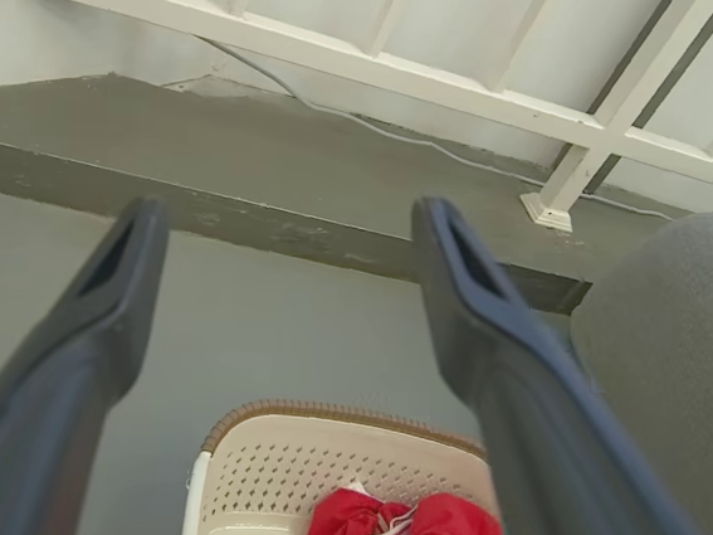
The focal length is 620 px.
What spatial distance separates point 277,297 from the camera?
79.3 centimetres

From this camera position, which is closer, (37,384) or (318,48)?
(37,384)

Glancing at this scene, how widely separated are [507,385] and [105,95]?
0.89 meters

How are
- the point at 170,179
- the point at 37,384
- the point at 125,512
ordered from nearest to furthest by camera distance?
the point at 37,384
the point at 125,512
the point at 170,179

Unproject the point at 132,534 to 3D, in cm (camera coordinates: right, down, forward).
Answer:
(-19.2, 22.8, 53.4)

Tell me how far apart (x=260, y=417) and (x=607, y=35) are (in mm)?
901

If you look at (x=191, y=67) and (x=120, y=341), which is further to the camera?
(x=191, y=67)

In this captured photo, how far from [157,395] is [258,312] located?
175 mm

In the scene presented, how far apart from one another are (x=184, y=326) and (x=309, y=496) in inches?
9.27

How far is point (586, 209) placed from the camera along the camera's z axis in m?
1.16

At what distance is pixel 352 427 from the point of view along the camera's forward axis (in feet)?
1.80

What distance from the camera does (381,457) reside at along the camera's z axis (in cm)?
57.3

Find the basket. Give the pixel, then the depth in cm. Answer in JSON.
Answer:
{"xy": [269, 484], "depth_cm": 57.1}

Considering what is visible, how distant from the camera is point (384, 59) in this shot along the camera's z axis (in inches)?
32.51

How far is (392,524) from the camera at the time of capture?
56.5 cm

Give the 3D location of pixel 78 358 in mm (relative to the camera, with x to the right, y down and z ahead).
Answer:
(-33, 11, 71)

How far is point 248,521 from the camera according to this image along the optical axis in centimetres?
57.8

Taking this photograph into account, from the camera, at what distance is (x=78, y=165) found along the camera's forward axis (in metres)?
0.71
